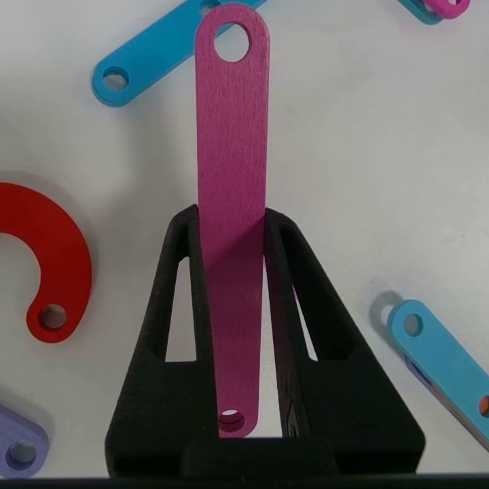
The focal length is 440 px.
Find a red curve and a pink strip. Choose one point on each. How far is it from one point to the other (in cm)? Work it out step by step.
Red curve: pixel (41, 231), depth ≈ 16.0 cm
Pink strip: pixel (231, 149), depth ≈ 11.3 cm
Difference in the image plane ≈ 6.9 cm
Depth difference = 16.0 - 11.3 = 4.7 cm
Total distance = √(difference in the image plane² + depth difference²) = √(6.9² + 4.7²) = 8.3 cm
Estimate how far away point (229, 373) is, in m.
0.131
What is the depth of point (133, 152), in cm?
17.7
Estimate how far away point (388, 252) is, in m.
0.198
